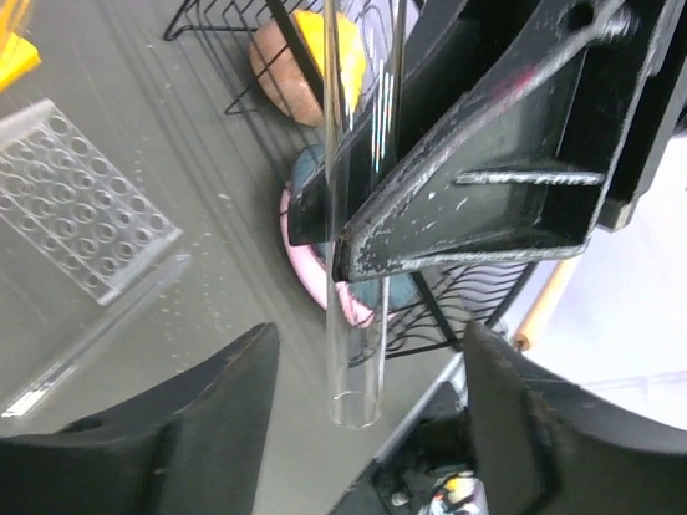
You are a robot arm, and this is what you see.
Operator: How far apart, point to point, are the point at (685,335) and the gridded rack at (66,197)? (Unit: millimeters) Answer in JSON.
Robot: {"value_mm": 737}
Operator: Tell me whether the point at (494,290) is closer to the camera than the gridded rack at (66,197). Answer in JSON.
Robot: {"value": false}
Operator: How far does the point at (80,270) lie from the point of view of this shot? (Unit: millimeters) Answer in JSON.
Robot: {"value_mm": 369}
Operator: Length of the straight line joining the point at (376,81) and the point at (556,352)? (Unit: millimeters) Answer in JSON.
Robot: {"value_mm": 760}
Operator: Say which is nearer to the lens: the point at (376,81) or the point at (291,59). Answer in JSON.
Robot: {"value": "point at (376,81)"}
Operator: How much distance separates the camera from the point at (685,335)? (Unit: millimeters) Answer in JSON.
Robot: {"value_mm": 634}
